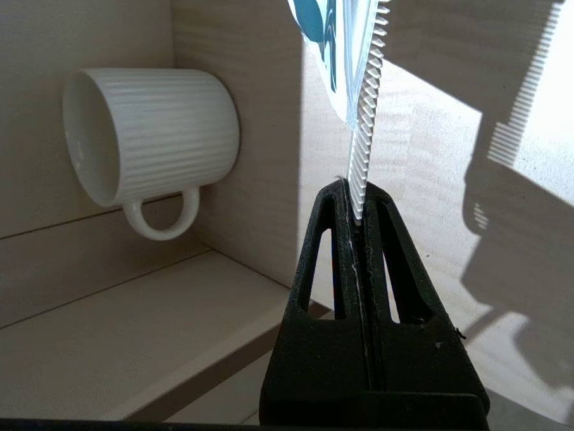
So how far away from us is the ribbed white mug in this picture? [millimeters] 262
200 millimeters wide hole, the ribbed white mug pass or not yes
